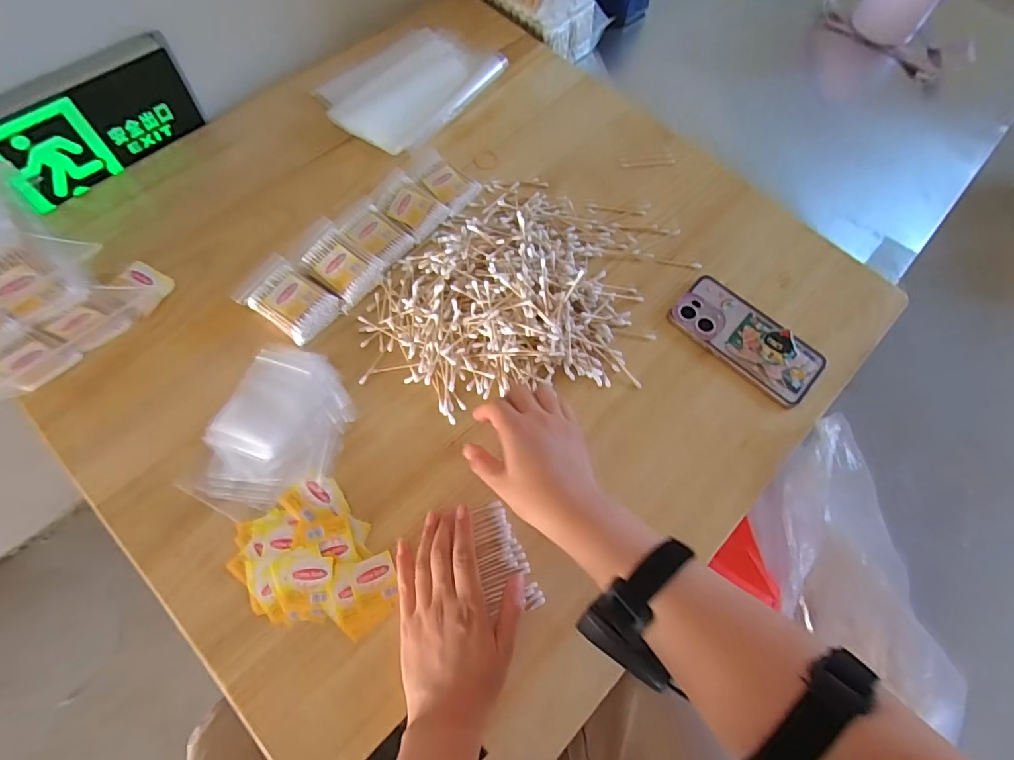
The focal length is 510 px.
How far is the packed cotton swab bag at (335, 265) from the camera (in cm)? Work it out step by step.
Opposite edges: (307, 232), (369, 292)
Real size across the view ≈ 9.3 cm
Size in the image = √((369 - 307)² + (292 - 232)²) = 86 px
Distance = focal length × real size / size in the image = 510 × 9.3 / 86 = 55.2 cm
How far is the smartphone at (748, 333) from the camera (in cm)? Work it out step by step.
Opposite edges: (682, 294), (810, 388)
Real size across the view ≈ 17.2 cm
Size in the image = √((810 - 682)² + (388 - 294)²) = 159 px
Distance = focal length × real size / size in the image = 510 × 17.2 / 159 = 55.2 cm
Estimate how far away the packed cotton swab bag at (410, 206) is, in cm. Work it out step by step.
Opposite edges: (381, 183), (436, 228)
Real size across the view ≈ 8.4 cm
Size in the image = √((436 - 381)² + (228 - 183)²) = 71 px
Distance = focal length × real size / size in the image = 510 × 8.4 / 71 = 60.3 cm
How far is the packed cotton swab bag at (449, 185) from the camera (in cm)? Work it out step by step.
Opposite edges: (414, 156), (470, 202)
Real size across the view ≈ 8.8 cm
Size in the image = √((470 - 414)² + (202 - 156)²) = 72 px
Distance = focal length × real size / size in the image = 510 × 8.8 / 72 = 62.3 cm
